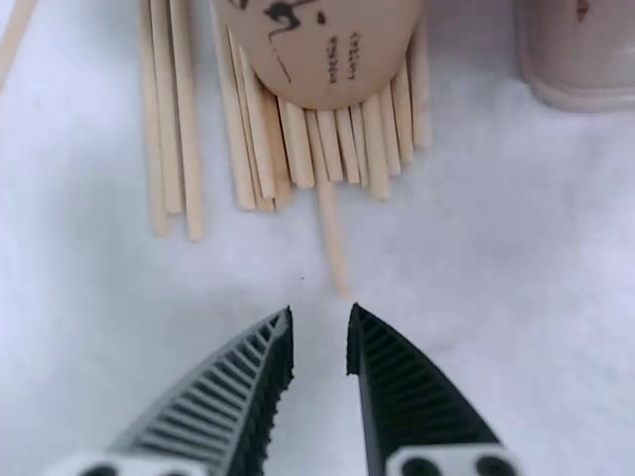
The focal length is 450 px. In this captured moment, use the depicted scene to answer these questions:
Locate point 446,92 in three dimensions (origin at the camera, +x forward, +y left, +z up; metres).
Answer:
(0.179, -0.055, 0.056)

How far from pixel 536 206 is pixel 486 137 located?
3.3 cm

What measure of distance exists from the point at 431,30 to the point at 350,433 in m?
0.165

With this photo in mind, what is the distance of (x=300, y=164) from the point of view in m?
0.176

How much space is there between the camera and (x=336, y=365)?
0.189m

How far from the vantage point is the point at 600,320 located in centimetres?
17.8

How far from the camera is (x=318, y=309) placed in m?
0.189

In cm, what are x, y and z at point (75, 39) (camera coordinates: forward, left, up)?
(18.8, 9.7, 8.1)

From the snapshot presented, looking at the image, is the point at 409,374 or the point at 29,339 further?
the point at 29,339

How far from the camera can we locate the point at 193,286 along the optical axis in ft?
0.646

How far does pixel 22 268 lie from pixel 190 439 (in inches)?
6.12

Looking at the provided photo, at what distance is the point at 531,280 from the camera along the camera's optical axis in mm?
179

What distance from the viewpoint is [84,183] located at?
0.646 ft

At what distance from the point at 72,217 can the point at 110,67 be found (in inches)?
2.61

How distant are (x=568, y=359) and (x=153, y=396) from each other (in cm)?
17.2

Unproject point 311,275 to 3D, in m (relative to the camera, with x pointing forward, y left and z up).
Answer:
(0.189, -0.001, -0.017)

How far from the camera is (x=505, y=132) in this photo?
0.178m

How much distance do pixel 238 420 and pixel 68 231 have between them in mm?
145

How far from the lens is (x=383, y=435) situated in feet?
0.294

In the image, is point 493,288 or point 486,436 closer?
point 486,436
